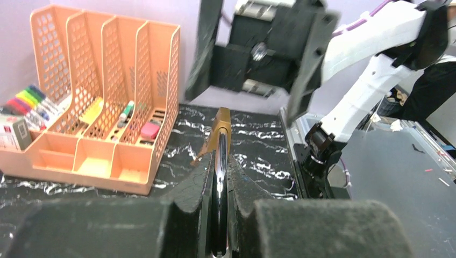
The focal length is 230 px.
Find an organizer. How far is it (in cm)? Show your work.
Location: (106, 55)
Endpoints: (80, 184), (108, 14)
Size in pixels = sqrt((108 - 80)^2 + (184 - 14)^2) = 172 px
Physical size ≈ 42.2 cm
Distance = focal length * physical size / size in pixels = 230 * 42.2 / 172 = 56.4 cm
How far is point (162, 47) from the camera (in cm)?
62.7
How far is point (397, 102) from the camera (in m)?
2.342
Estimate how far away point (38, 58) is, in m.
0.558
